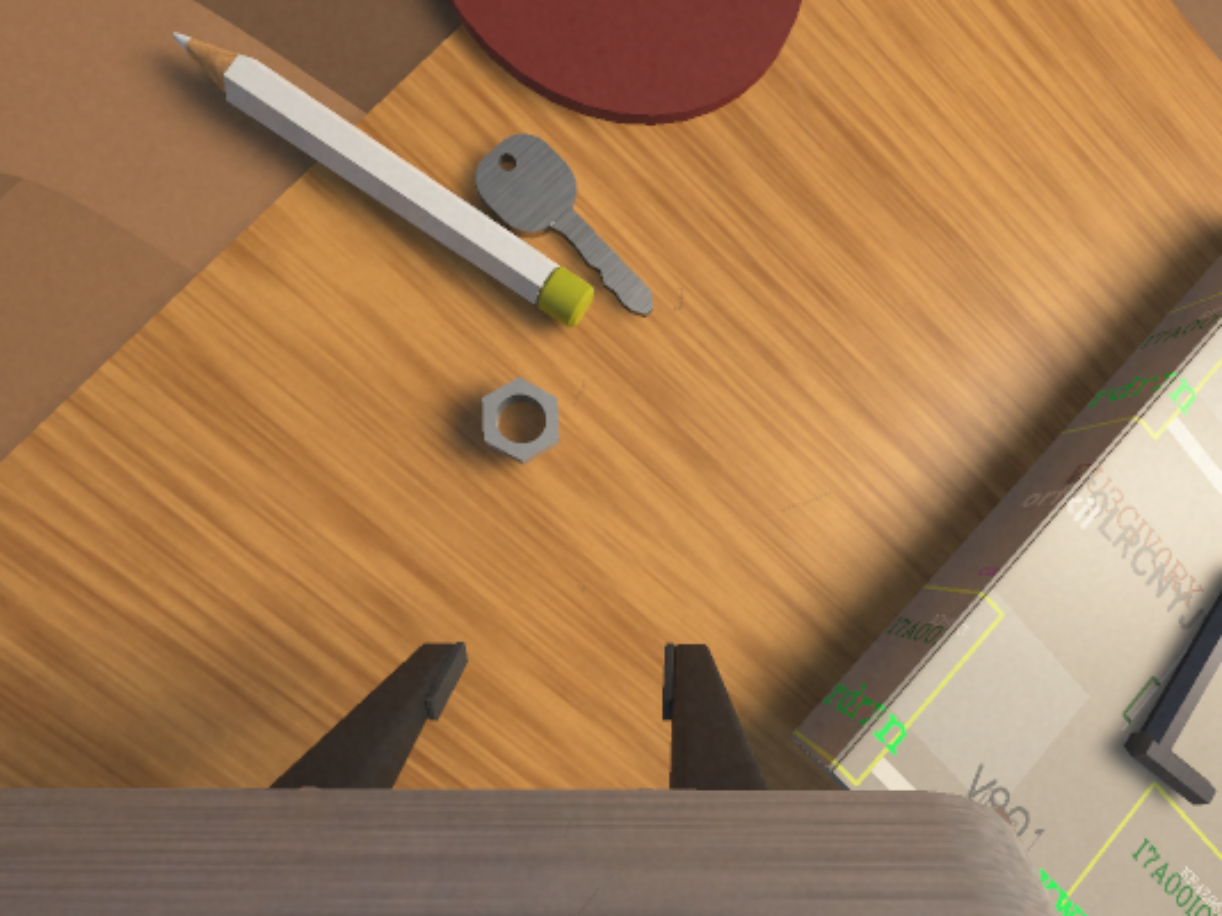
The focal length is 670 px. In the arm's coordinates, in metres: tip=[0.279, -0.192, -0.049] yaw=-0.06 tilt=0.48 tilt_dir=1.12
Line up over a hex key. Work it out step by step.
Hex key: pixel (1193, 684)
Going straight down, the gripper lands at: (562, 624)
Gap right in the image ≈ 0.144 m
Gap up in the image ≈ -0.012 m
Image right, in the arm's axes = (cos(yaw), sin(yaw)) = (cos(-0.06), sin(-0.06)) = (0.998, -0.060)
Image up, in the arm's axes = (-sin(yaw), cos(yaw)) = (0.060, 0.998)
Move = gap right · image right + gap up · image up = 0.144 · (0.998, -0.060) + (-0.012) · (0.060, 0.998) = (0.143, -0.021) m
Target = tip + move = (0.279, -0.192) + (0.143, -0.021) = (0.422, -0.213) m
Distance to move = √(0.143² + (-0.021)²) = 0.145 m
Already lined up (within 0.02 m)? 0.145 ≥ 0.02, so no
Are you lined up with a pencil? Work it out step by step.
Pencil: pixel (391, 181)
Going straight down, the gripper lands at: (562, 624)
Gap right in the image ≈ -0.037 m
Gap up in the image ≈ 0.095 m
Image right, in the arm's axes = (cos(yaw), sin(yaw)) = (cos(-0.06), sin(-0.06)) = (0.998, -0.060)
Image up, in the arm's axes = (-sin(yaw), cos(yaw)) = (0.060, 0.998)
Move = gap right · image right + gap up · image up = -0.037 · (0.998, -0.060) + 0.095 · (0.060, 0.998) = (-0.031, 0.097) m
Target = tip + move = (0.279, -0.192) + (-0.031, 0.097) = (0.248, -0.095) m
Distance to move = √((-0.031)² + 0.097²) = 0.102 m
Lined up (within 0.02 m)? 0.102 ≥ 0.02, so no
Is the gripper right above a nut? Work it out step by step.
Nut: pixel (510, 398)
Going straight down, the gripper lands at: (562, 624)
Gap right in the image ≈ -0.012 m
Gap up in the image ≈ 0.051 m
Image right, in the arm's axes = (cos(yaw), sin(yaw)) = (cos(-0.06), sin(-0.06)) = (0.998, -0.060)
Image up, in the arm's axes = (-sin(yaw), cos(yaw)) = (0.060, 0.998)
Move = gap right · image right + gap up · image up = -0.012 · (0.998, -0.060) + 0.051 · (0.060, 0.998) = (-0.009, 0.052) m
Target = tip + move = (0.279, -0.192) + (-0.009, 0.052) = (0.270, -0.140) m
Distance to move = √((-0.009)² + 0.052²) = 0.053 m
Lined up (within 0.02 m)? 0.053 ≥ 0.02, so no
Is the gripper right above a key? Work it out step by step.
Key: pixel (549, 209)
Going straight down, the gripper lands at: (562, 624)
Gap right in the image ≈ -0.005 m
Gap up in the image ≈ 0.096 m
Image right, in the arm's axes = (cos(yaw), sin(yaw)) = (cos(-0.06), sin(-0.06)) = (0.998, -0.060)
Image up, in the arm's axes = (-sin(yaw), cos(yaw)) = (0.060, 0.998)
Move = gap right · image right + gap up · image up = -0.005 · (0.998, -0.060) + 0.096 · (0.060, 0.998) = (0.001, 0.096) m
Target = tip + move = (0.279, -0.192) + (0.001, 0.096) = (0.280, -0.096) m
Distance to move = √(0.001² + 0.096²) = 0.096 m
Lined up (within 0.02 m)? 0.096 ≥ 0.02, so no
